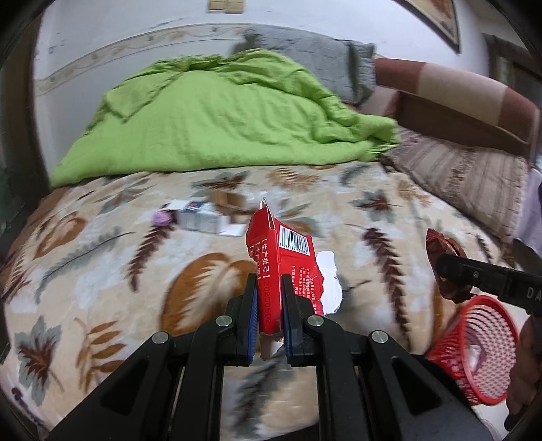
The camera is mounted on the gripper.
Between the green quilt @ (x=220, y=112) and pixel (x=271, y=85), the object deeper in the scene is pixel (x=271, y=85).
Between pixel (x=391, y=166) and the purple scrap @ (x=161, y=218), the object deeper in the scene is pixel (x=391, y=166).
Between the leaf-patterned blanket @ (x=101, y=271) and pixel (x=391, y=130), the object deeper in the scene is pixel (x=391, y=130).
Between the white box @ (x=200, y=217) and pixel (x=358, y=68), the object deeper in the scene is pixel (x=358, y=68).
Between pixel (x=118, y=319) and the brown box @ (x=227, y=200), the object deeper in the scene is the brown box @ (x=227, y=200).
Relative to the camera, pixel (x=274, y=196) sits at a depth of 17.4 in.
